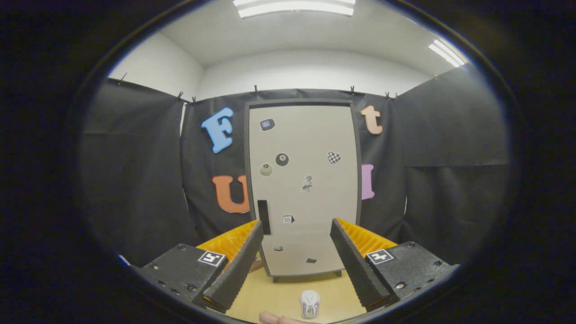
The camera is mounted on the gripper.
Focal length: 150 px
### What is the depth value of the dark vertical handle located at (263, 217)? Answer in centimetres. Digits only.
48.6

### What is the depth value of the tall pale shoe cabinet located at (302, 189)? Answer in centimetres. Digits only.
48.5

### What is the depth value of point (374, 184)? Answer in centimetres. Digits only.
103.2

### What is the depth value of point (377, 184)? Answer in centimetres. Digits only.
103.5

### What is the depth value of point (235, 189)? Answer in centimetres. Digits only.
96.9

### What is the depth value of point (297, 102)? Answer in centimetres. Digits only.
48.9

